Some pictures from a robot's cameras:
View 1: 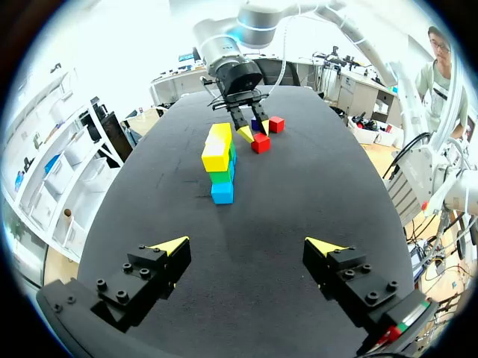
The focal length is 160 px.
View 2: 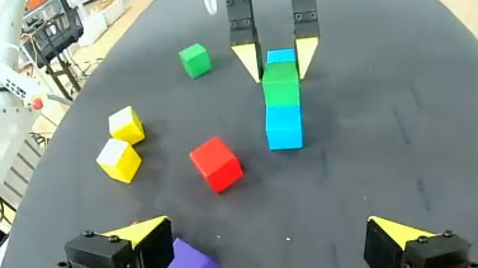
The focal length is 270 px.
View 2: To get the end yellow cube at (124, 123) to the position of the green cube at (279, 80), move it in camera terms 0.163 m to the right, 0.035 m up and 0.030 m back.
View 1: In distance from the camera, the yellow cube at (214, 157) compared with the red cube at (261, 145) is closer.
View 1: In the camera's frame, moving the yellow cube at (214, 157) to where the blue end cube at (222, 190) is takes 0.006 m to the right, 0.046 m down and 0.034 m forward.
